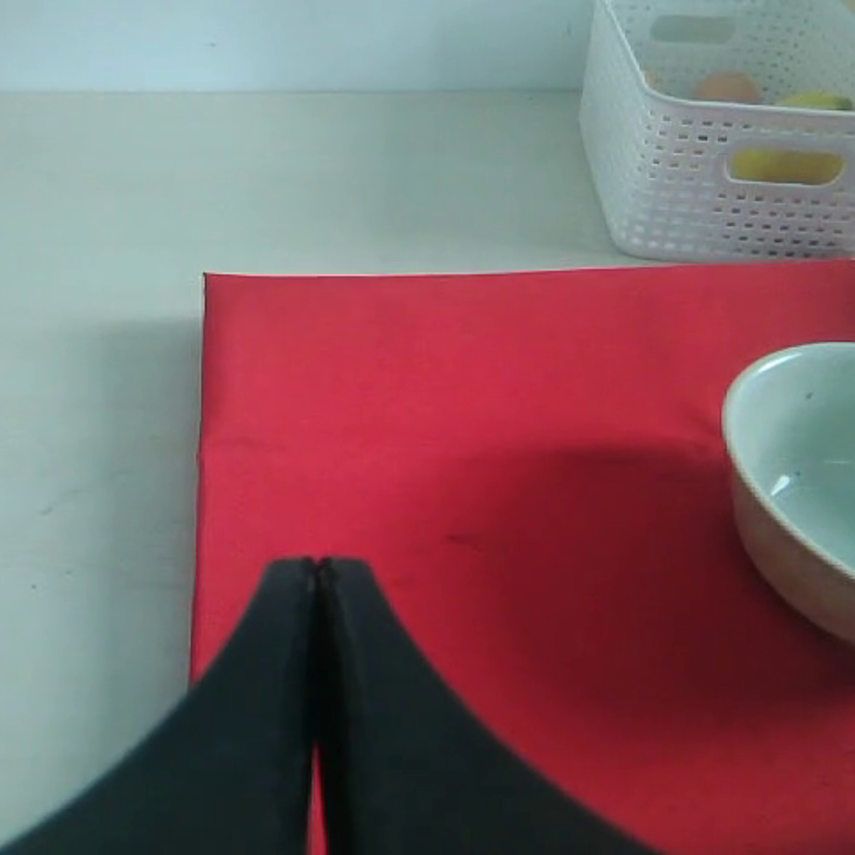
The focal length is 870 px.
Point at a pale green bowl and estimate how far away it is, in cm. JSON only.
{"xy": [814, 481], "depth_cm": 31.6}
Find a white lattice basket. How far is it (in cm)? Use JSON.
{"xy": [745, 145], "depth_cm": 42.2}
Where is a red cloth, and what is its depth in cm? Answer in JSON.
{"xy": [496, 533], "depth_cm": 31.2}
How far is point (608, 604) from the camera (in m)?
0.290
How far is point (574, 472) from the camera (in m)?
0.334
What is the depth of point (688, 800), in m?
0.241
